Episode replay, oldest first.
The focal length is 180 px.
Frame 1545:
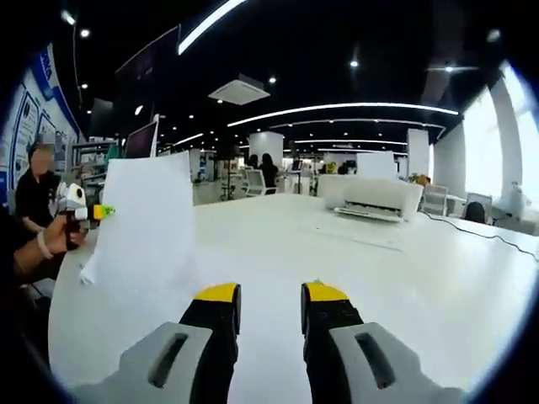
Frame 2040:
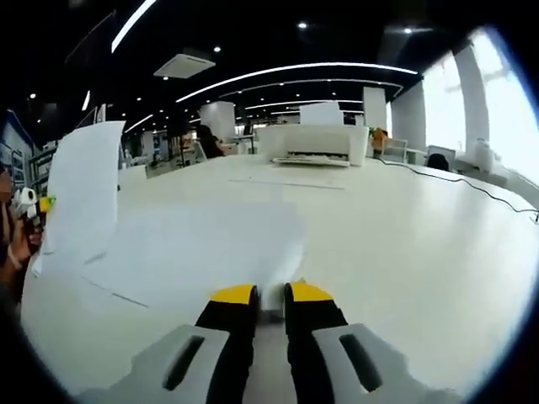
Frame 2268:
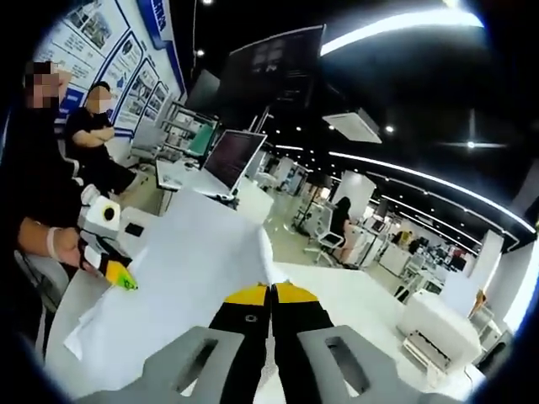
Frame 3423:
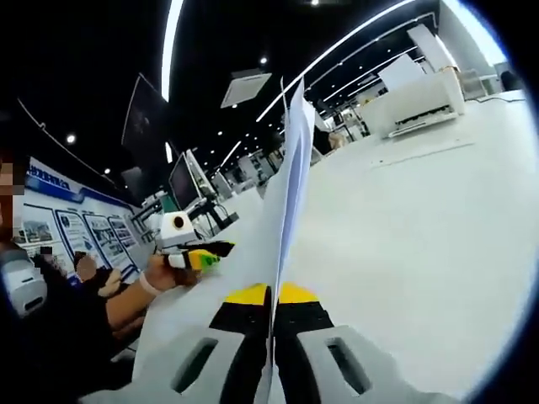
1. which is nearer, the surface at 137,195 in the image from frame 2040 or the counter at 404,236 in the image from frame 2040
counter at 404,236 in the image from frame 2040
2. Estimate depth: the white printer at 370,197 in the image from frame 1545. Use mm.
627
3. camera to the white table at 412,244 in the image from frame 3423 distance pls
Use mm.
112
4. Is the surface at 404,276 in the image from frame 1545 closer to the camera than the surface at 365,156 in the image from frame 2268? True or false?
True
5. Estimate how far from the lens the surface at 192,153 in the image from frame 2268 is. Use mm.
1276
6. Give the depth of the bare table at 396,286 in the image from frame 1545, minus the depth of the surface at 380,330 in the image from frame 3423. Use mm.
124
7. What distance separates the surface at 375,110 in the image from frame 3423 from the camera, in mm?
479
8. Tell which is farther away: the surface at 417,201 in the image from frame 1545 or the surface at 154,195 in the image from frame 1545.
surface at 417,201 in the image from frame 1545
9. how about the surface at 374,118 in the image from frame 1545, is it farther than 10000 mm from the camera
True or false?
False
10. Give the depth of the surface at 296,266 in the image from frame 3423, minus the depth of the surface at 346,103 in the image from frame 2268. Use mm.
-2476
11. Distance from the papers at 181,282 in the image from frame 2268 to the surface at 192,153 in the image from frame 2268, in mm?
1302
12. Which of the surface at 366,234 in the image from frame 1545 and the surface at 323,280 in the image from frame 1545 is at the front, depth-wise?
surface at 323,280 in the image from frame 1545
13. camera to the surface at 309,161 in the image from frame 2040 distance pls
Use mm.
579
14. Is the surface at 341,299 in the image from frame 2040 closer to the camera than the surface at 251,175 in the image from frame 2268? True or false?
True
